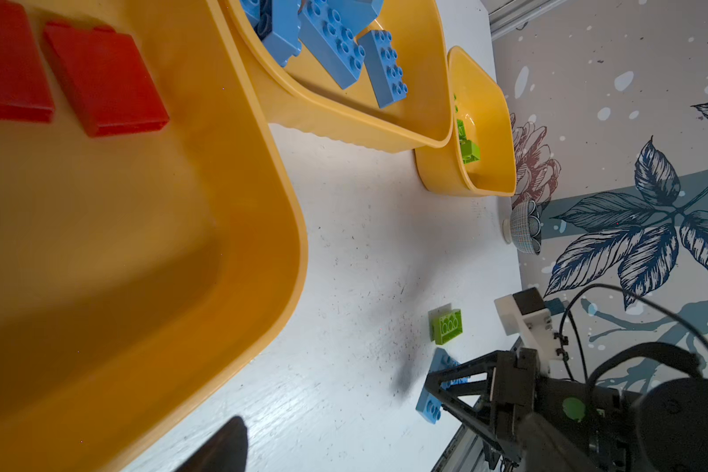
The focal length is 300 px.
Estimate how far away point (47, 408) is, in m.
0.121
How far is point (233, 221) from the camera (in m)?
0.177
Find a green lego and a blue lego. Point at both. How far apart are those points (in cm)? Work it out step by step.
Green lego: at (448, 322), depth ≈ 39.3 cm
Blue lego: at (325, 35), depth ≈ 24.0 cm
Gap in the image plane ≈ 28.0 cm
Depth gap = 39.3 - 24.0 = 15.3 cm
Total distance = √(gap in the image plane² + depth gap²) = √(28.0² + 15.3²) = 31.9 cm
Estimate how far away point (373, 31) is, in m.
0.294
